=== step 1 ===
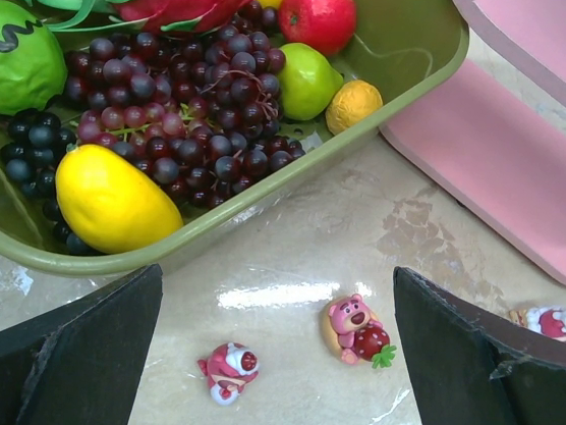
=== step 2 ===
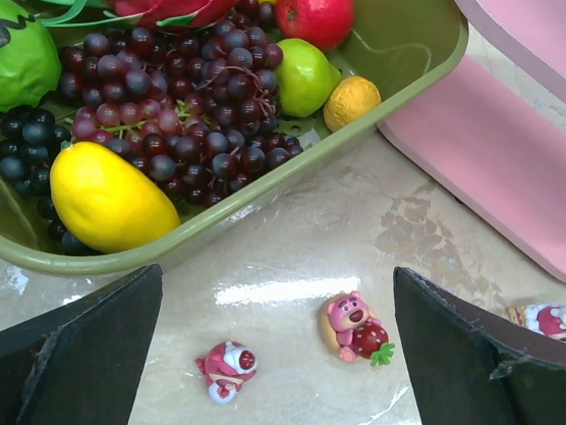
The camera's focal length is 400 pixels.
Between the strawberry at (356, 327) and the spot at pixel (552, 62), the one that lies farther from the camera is the strawberry at (356, 327).
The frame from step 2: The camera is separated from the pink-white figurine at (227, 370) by 296 mm.
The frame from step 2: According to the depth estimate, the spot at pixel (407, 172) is 455 mm from the camera.
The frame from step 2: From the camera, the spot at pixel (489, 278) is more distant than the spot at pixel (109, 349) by 326 mm.
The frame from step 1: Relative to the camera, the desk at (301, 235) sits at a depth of 405 mm.
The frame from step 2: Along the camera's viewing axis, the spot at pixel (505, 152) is 462 mm out.
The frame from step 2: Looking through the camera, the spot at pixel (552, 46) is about 286 mm away.
